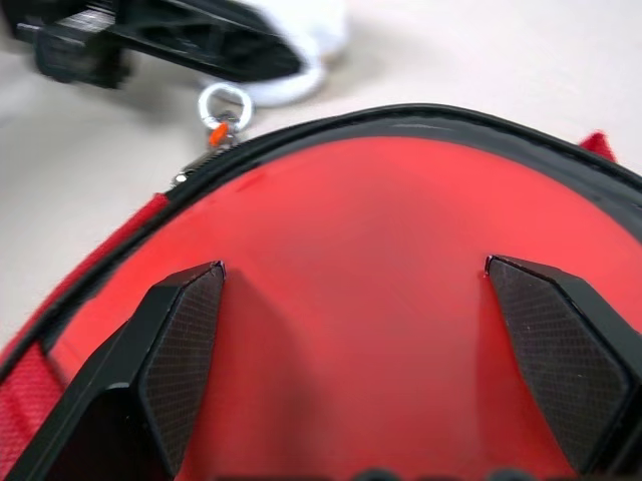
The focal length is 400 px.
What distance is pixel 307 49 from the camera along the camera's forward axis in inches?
6.09

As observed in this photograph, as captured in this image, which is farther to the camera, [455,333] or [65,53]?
[65,53]

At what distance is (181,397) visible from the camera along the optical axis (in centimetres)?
7.0

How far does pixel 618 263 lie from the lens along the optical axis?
0.341 ft

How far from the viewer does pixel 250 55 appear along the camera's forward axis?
14.4 centimetres

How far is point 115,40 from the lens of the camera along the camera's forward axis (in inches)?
5.36

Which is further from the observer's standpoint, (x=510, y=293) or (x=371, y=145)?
(x=371, y=145)

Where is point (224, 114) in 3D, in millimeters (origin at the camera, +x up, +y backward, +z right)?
(49, -150, -35)

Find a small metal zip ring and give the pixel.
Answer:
(222, 103)

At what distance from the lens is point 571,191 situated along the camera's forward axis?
11.9cm

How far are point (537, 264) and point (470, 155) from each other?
0.162 feet

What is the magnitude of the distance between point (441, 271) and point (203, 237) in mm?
64

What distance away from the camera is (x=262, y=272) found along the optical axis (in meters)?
0.104

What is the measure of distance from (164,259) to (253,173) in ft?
0.118

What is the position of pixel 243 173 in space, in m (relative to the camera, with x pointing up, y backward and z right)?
(0.020, -0.119, -0.022)

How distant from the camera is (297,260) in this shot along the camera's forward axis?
105mm

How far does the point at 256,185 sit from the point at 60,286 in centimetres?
5.7

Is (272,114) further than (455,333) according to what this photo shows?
Yes
